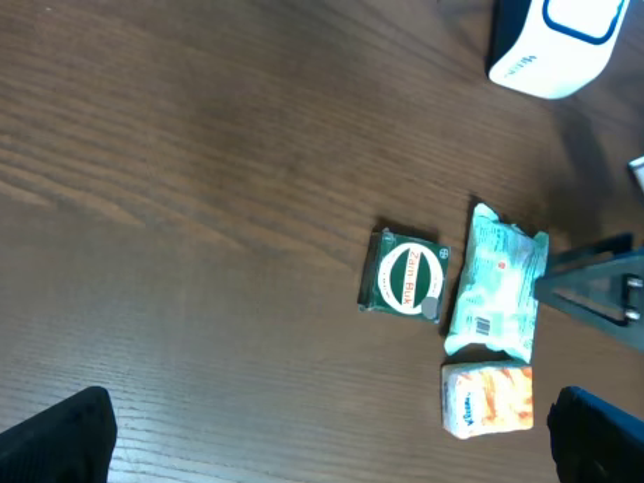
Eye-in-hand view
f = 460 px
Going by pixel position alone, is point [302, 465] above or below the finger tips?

below

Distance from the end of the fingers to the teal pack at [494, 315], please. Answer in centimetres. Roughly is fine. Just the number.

31

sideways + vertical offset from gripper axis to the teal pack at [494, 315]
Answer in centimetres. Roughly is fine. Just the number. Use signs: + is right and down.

14, 14

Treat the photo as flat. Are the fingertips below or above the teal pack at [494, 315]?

below

